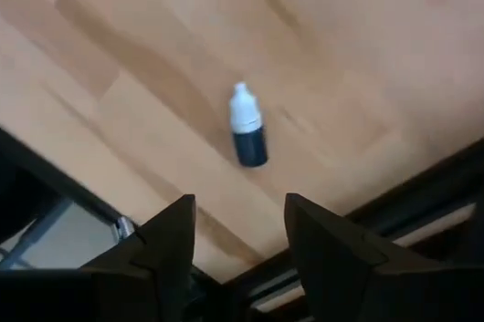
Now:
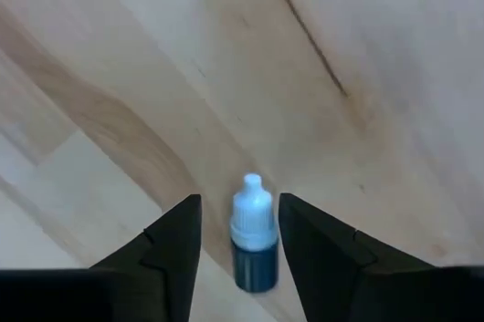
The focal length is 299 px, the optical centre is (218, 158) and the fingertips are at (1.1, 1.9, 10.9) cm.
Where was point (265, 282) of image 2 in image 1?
[260, 156]
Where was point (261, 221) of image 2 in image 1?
[249, 112]
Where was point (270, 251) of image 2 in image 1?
[259, 132]
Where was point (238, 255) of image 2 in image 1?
[238, 139]
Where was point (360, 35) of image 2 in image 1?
out of view
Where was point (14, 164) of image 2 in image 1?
[85, 102]
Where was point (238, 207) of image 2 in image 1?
[232, 106]
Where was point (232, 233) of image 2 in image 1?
[228, 125]
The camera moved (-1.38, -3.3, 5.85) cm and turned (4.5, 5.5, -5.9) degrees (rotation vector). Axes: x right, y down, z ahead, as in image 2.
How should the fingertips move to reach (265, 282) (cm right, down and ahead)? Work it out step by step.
Match in image 1: (260, 156)
Lens distortion: small
Without the rotation = (260, 156) rotated by (-4.5, -5.5, 5.9) degrees = (230, 182)
Shift in y = 182 - 282 = -100 px
Pixels from centre = 182 - 158 = 24 px
Depth = (focal length * move down - pixels from centre * move ahead) / shift = (299 * (-3.3) - 24 * 5.85) / (-100) = (-986.7 - 140.4) / (-100) = -1127.1 / (-100) = 11.3 cm
Right of the camera = (x - centre x) * depth / focal length = (265 - 218) * 11.3 / 299 = 1.8 cm
Down from the camera = (y - centre y) * depth / focal length = (282 - 158) * 11.3 / 299 = 4.7 cm
Offset = (right, down, depth) - fingertips = (1.8, 4.7, 11.3) - (1.1, 1.9, 10.9) = (0.7, 2.8, 0.4) cm
Would the fingertips close on that exact spot? no
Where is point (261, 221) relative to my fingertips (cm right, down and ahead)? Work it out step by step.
Match in image 1: (249, 112)
Lens distortion: small
Without the rotation = (249, 112) rotated by (-4.5, -5.5, 5.9) degrees = (223, 138)
Shift in y = 138 - 221 = -83 px
Pixels from centre = 138 - 158 = -20 px
Depth = (focal length * move down - pixels from centre * move ahead) / shift = (299 * (-3.3) - (-20) * 5.85) / (-83) = (-986.7 - (-117)) / (-83) = -869.7 / (-83) = 10.5 cm
Right of the camera = (x - centre x) * depth / focal length = (261 - 218) * 10.5 / 299 = 1.5 cm
Down from the camera = (y - centre y) * depth / focal length = (221 - 158) * 10.5 / 299 = 2.2 cm
Offset = (right, down, depth) - fingertips = (1.5, 2.2, 10.5) - (1.1, 1.9, 10.9) = (0.4, 0.3, -0.4) cm
Would the fingertips close on that exact spot? yes
